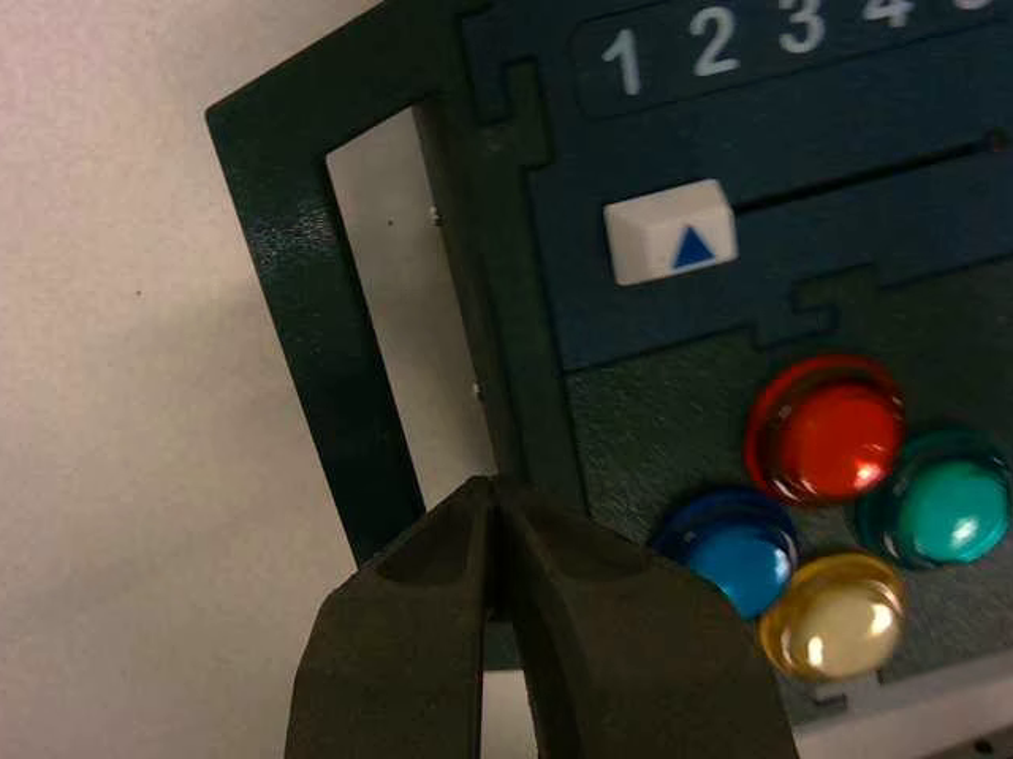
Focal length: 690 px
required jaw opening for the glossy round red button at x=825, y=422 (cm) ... 2.8
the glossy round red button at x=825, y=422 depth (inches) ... 5.0
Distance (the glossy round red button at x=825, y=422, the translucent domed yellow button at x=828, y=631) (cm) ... 5.1
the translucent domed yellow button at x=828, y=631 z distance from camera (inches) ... 5.7
